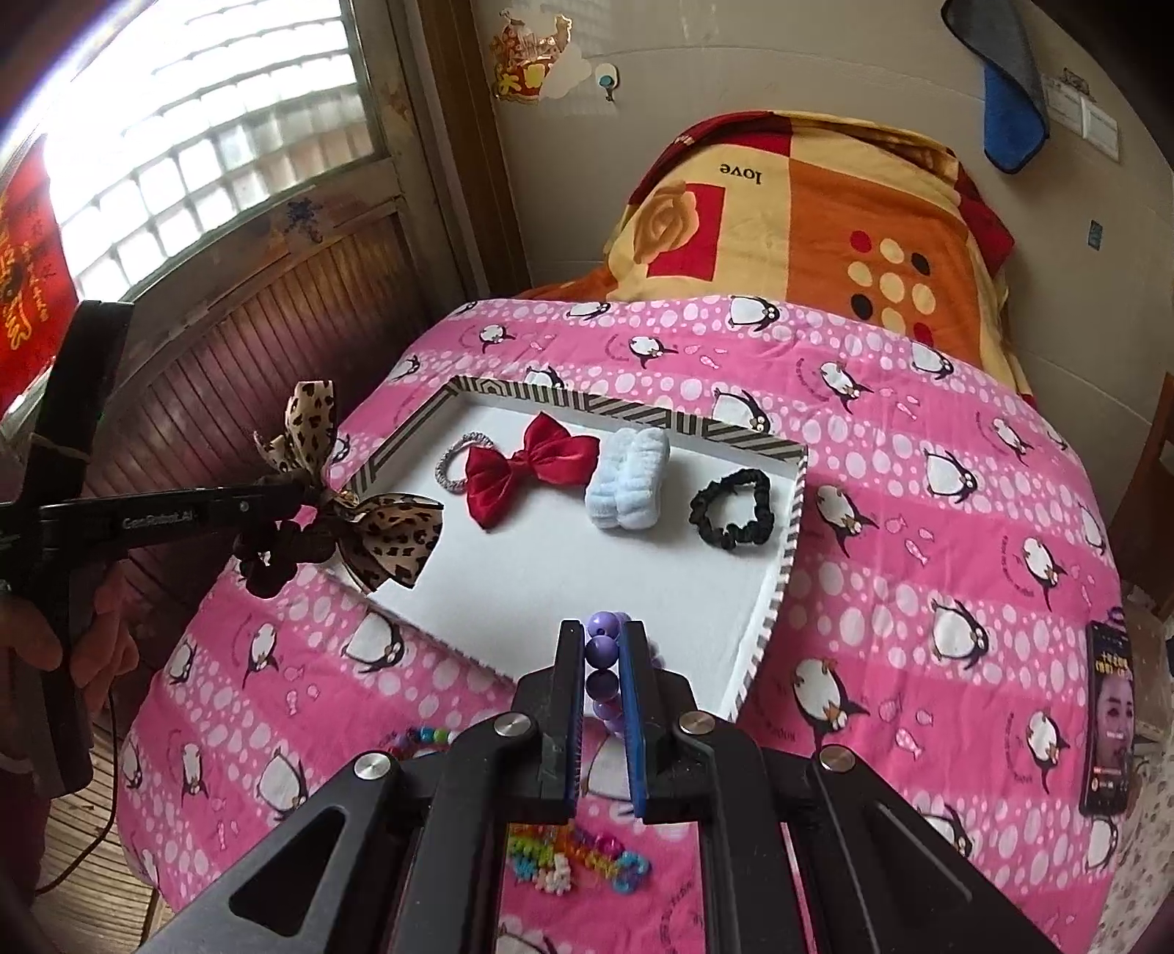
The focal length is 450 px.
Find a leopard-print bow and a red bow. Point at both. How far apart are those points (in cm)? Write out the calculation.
Leopard-print bow: at (385, 534), depth ~ 22.6 cm
Red bow: at (560, 459), depth ~ 33.7 cm
Offset across the image ~ 10.2 cm
Depth offset = 33.7 - 22.6 = 11.1 cm
Straight-line distance = sqrt(offset across the image**2 + depth offset**2) = sqrt(10.2**2 + 11.1**2) = 15.1 cm
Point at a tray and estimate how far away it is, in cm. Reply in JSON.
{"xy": [495, 594], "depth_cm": 29.6}
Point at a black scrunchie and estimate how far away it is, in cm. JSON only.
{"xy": [756, 531], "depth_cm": 28.3}
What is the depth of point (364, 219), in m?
0.48
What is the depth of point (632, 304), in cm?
47.0
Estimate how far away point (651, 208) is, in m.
0.49
